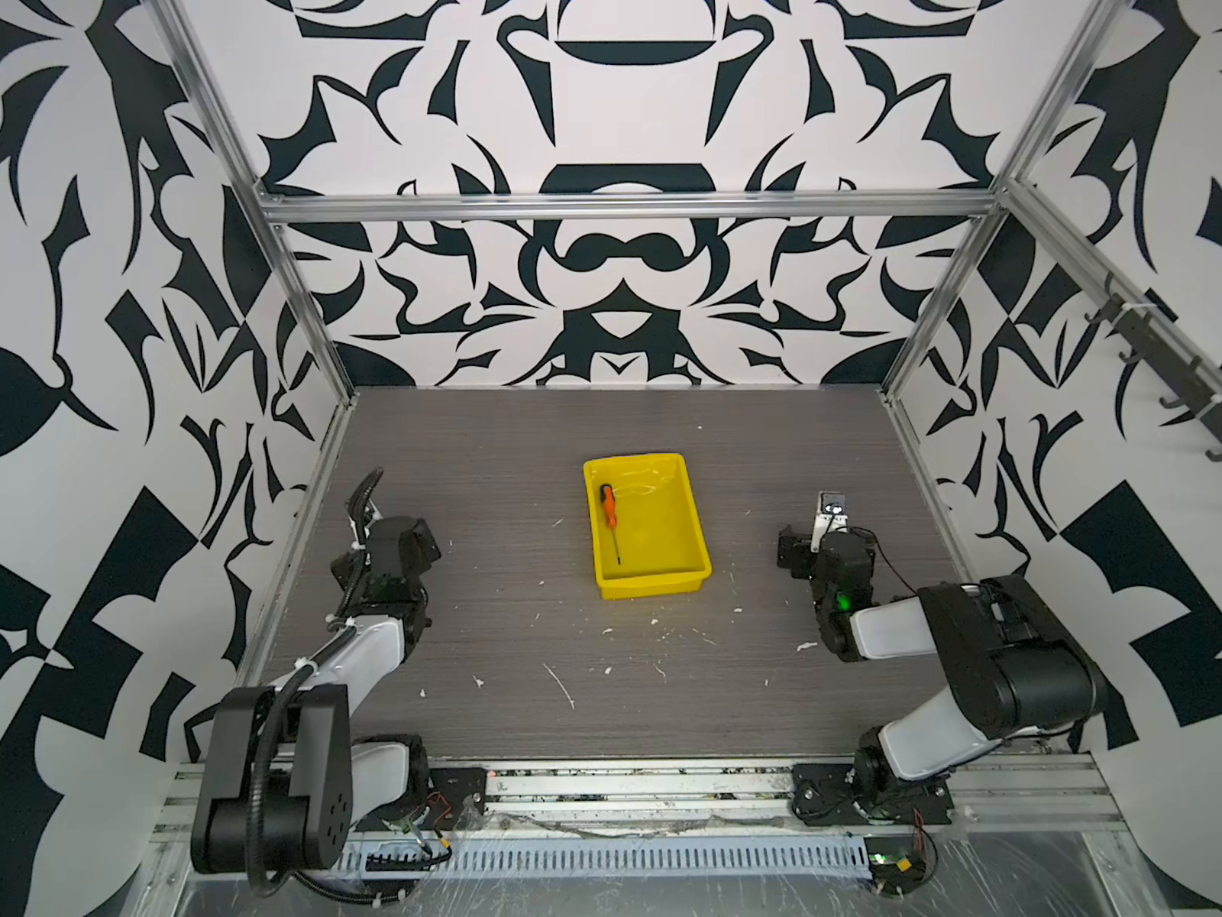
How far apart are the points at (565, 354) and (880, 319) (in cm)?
63.7
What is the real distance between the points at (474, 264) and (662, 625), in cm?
71.4
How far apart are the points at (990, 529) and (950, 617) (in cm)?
59.2
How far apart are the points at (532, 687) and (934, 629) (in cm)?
54.7
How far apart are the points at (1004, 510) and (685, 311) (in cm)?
64.8
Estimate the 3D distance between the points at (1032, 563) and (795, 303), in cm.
59.2
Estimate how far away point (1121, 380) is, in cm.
74.1
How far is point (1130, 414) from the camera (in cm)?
73.9
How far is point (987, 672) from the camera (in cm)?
46.4
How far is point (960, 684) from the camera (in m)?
0.497
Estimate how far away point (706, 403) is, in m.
1.255
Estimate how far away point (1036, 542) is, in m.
0.877
